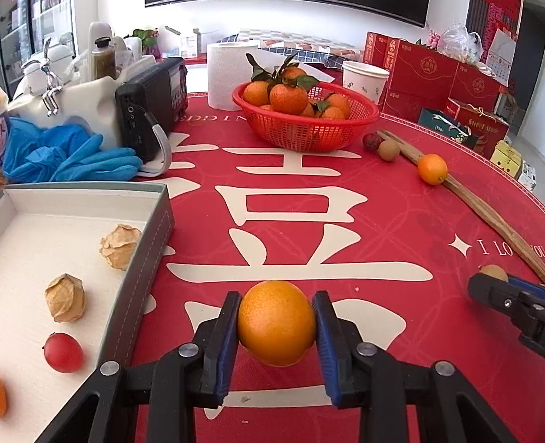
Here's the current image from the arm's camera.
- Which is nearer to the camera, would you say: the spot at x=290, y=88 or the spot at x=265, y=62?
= spot at x=290, y=88
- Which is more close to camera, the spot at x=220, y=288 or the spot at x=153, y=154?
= spot at x=220, y=288
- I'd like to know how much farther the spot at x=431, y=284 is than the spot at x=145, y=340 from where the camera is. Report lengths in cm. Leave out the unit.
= 3.7
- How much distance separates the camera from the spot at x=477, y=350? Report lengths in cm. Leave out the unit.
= 12.5
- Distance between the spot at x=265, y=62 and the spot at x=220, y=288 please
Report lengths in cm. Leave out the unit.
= 32.3
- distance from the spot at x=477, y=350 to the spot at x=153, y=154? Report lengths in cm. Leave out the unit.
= 33.6
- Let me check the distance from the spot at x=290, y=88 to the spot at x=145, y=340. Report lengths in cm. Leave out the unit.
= 25.4
